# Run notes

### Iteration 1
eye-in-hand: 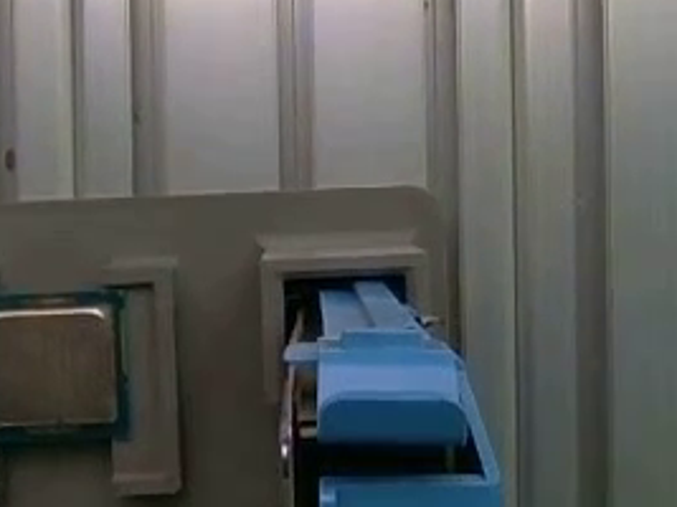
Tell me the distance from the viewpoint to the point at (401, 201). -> ~0.266 m
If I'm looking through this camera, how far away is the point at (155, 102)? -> ~0.271 m
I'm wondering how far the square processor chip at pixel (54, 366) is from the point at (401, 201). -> ~0.098 m

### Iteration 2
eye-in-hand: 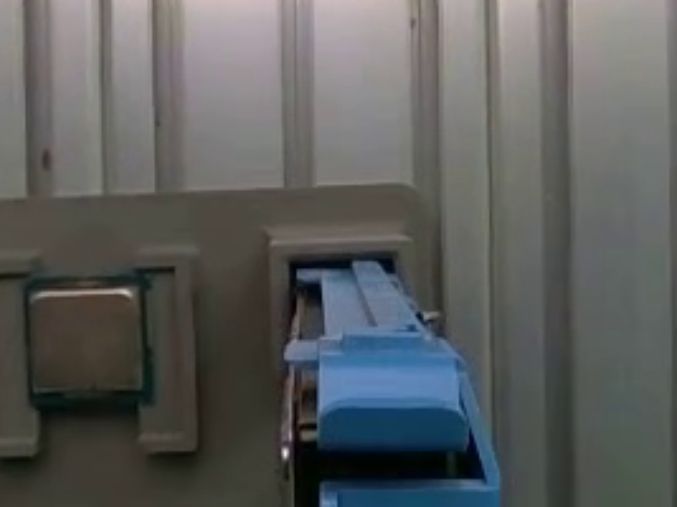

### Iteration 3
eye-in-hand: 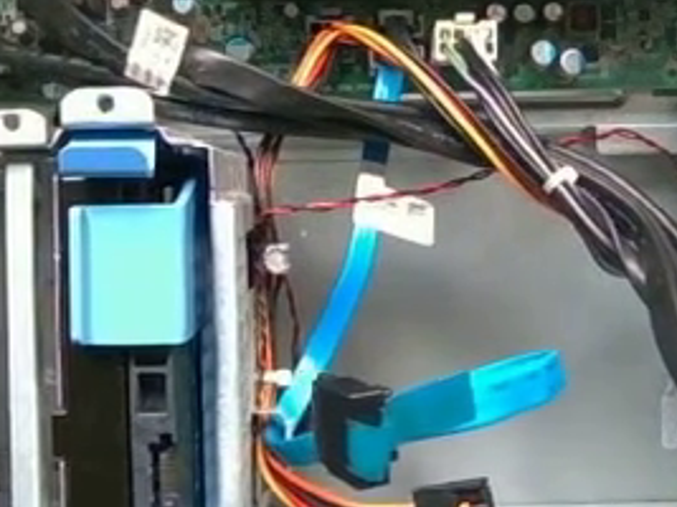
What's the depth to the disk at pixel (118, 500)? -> ~0.196 m
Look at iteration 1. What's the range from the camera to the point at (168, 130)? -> ~0.270 m

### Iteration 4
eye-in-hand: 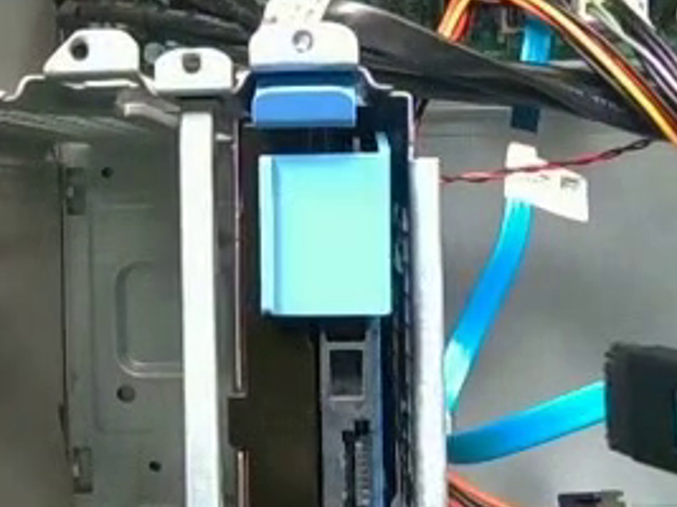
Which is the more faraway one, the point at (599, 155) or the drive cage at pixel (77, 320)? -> the drive cage at pixel (77, 320)
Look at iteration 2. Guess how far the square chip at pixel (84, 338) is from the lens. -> ~0.291 m

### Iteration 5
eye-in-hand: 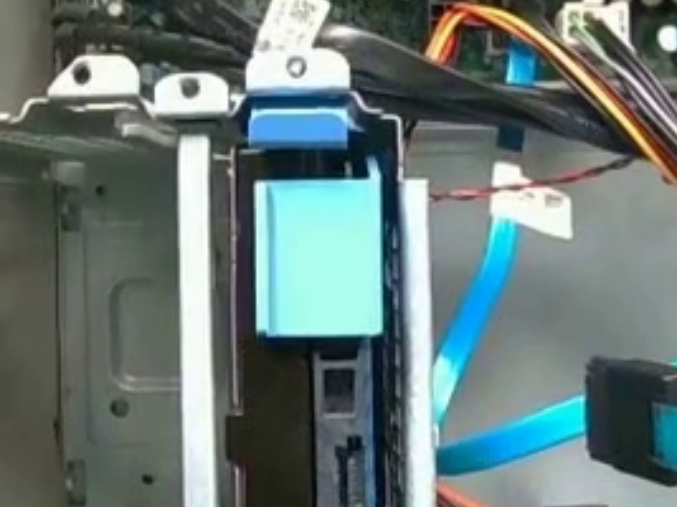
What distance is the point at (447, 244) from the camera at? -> ~0.325 m
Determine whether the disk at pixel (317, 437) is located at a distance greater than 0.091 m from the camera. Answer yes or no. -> yes
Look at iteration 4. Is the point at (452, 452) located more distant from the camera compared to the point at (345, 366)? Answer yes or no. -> yes
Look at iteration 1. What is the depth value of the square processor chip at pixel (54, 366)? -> ~0.253 m
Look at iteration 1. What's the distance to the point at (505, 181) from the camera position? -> ~0.275 m
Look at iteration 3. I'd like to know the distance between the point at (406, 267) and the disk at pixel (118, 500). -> ~0.170 m
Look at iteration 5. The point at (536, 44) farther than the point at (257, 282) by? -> ~0.091 m
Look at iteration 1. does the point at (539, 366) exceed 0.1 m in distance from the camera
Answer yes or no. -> yes
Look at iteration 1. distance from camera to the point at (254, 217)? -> ~0.265 m
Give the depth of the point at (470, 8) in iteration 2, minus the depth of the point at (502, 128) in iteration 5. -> 0.046 m
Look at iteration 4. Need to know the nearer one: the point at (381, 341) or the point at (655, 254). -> the point at (381, 341)
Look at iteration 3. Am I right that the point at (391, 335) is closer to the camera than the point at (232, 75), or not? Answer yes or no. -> no
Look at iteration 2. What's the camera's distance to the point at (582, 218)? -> ~0.315 m
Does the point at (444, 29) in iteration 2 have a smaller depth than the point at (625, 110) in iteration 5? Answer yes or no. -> no
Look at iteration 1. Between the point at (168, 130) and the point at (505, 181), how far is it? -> ~0.093 m
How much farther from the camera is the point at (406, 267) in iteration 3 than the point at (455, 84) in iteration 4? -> 0.104 m
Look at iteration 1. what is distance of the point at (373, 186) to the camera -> ~0.270 m
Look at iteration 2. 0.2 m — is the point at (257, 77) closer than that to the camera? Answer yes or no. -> no
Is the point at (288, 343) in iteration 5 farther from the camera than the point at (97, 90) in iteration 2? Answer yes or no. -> no
